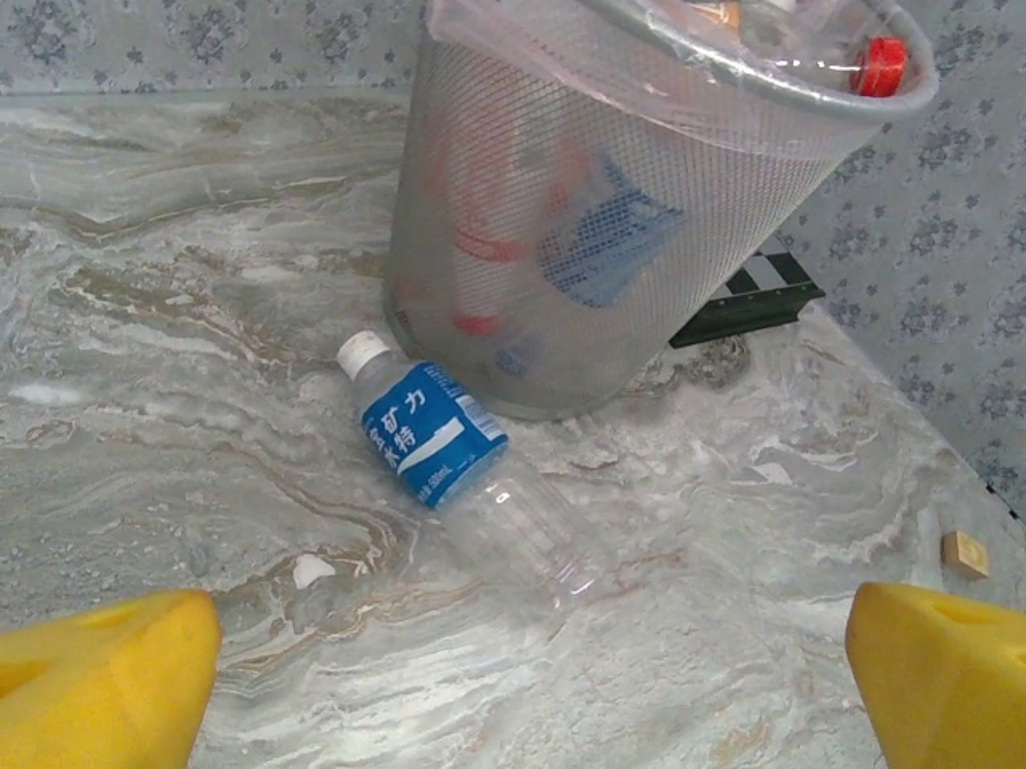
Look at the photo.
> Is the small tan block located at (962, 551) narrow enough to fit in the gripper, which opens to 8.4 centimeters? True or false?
true
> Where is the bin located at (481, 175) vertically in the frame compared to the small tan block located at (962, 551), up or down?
up
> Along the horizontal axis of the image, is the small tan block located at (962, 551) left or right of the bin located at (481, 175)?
right
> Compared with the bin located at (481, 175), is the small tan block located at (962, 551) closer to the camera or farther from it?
farther
